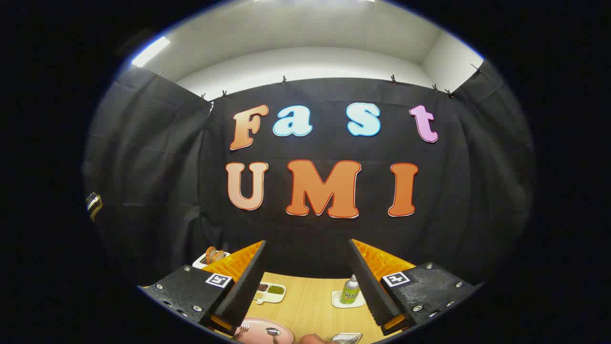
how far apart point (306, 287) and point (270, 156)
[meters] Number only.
0.775
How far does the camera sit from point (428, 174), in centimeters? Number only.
61.5
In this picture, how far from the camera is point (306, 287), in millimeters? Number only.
552
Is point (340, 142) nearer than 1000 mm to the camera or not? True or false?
true
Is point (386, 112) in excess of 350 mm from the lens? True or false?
true
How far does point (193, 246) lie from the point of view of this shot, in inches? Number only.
29.5
